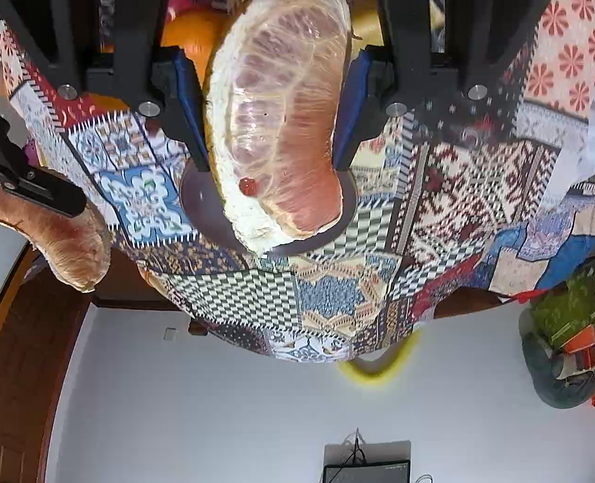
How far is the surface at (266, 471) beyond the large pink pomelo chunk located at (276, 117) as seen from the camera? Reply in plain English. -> The surface at (266, 471) is farther from the camera than the large pink pomelo chunk located at (276, 117) by 38.3 in.
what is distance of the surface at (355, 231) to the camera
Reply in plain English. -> The surface at (355, 231) appears at a camera distance of 14.0 in.
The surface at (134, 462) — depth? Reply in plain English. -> The depth at the surface at (134, 462) is 43.5 in.
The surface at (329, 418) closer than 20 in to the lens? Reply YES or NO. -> NO
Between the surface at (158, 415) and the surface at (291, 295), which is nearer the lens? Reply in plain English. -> Comparing the surface at (291, 295) and the surface at (158, 415), the smaller distance from the camera belongs to the surface at (291, 295).
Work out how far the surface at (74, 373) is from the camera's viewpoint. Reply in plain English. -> The depth of the surface at (74, 373) is 60.2 in.
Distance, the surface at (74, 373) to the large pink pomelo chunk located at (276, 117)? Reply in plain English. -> A string stretched from the surface at (74, 373) to the large pink pomelo chunk located at (276, 117) would measure 96.5 in.
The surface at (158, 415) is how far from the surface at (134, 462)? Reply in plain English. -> A string stretched from the surface at (134, 462) to the surface at (158, 415) would measure 15.0 in.
